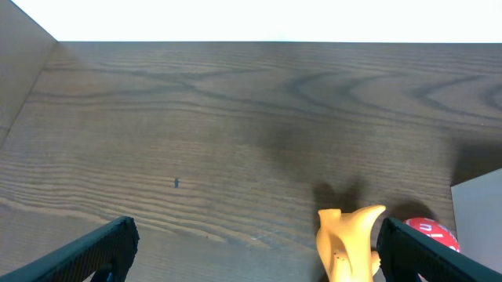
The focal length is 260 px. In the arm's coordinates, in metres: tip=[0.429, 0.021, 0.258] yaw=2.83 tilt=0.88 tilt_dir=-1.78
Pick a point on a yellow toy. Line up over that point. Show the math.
Yellow toy: at (351, 262)
Going straight down, the gripper lands at: (276, 248)
Error right in the image: about 0.079 m
Error up in the image: about -0.016 m
Image right, in the arm's axes = (cos(yaw), sin(yaw)) = (cos(2.83), sin(2.83)) = (-0.952, 0.307)
Image up, in the arm's axes = (-sin(yaw), cos(yaw)) = (-0.307, -0.952)
Move = error right * image right + error up * image up = 0.079 * (-0.952, 0.307) + (-0.016) * (-0.307, -0.952) = (-0.070, 0.039) m
Target = tip + move = (0.429, 0.021) + (-0.070, 0.039) = (0.359, 0.060) m
Length of the move = sqrt((-0.070)^2 + 0.039^2) = 0.080 m
Lined up already (within 0.02 m)? 0.080 >= 0.02, so no
